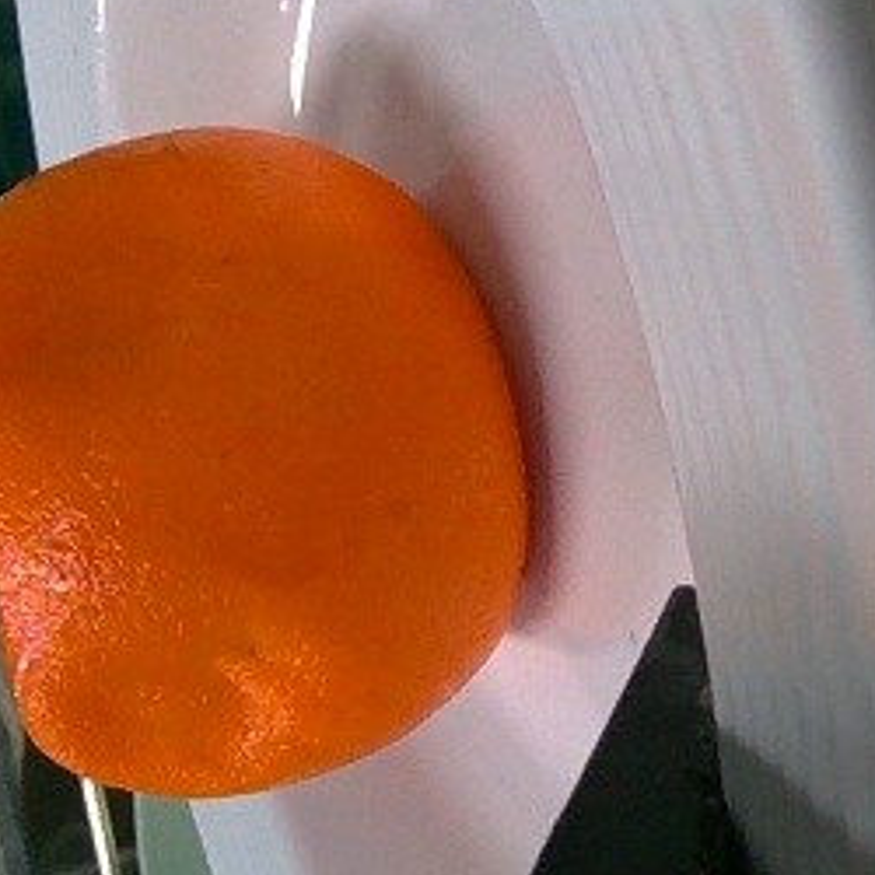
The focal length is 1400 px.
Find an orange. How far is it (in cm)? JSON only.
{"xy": [218, 369], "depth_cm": 13.3}
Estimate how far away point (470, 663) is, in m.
0.15
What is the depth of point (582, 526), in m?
0.15
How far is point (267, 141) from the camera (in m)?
0.15
